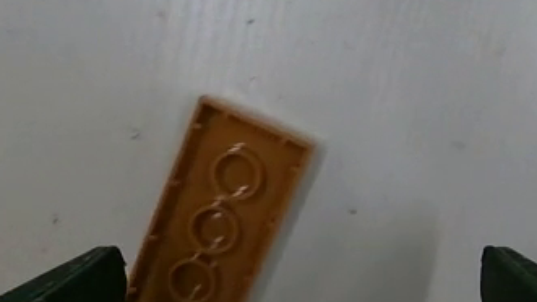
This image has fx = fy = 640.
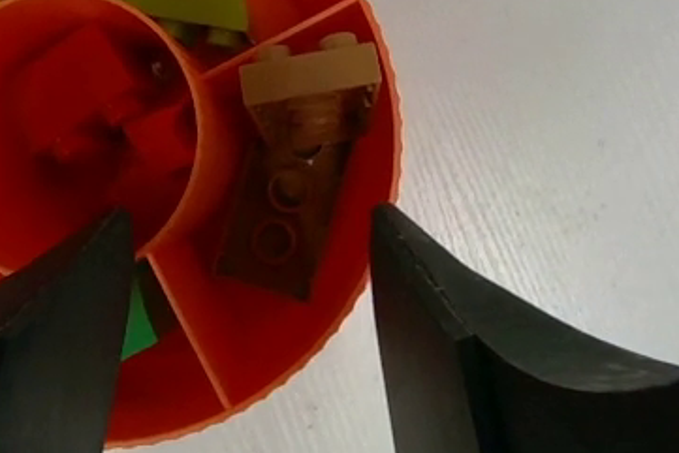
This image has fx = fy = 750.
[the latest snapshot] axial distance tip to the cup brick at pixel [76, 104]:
0.041 metres.
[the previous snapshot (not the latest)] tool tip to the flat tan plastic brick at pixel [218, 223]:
0.034 metres.
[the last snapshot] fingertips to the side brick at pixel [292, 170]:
0.053 metres.
